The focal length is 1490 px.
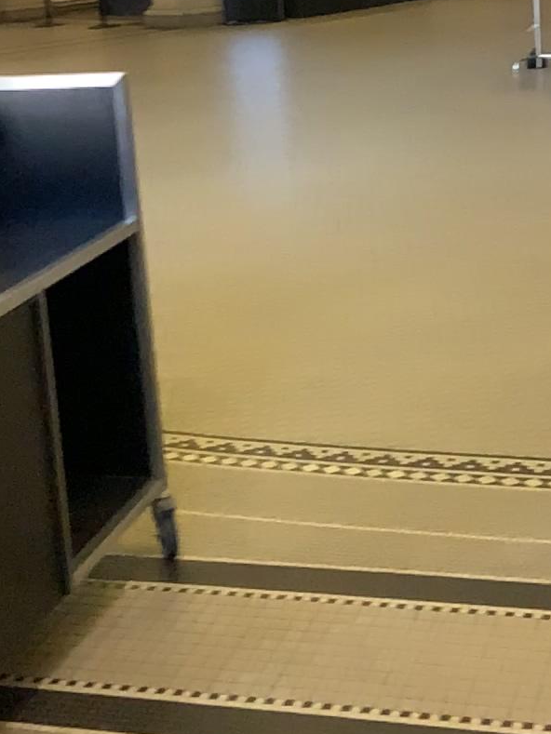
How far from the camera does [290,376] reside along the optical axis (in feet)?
15.9

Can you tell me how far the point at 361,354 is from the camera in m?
4.96

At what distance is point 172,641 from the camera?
3.29 m

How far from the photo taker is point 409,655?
3.17 m

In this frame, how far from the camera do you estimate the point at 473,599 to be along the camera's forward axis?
339 centimetres

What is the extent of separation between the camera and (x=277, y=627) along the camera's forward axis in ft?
10.9
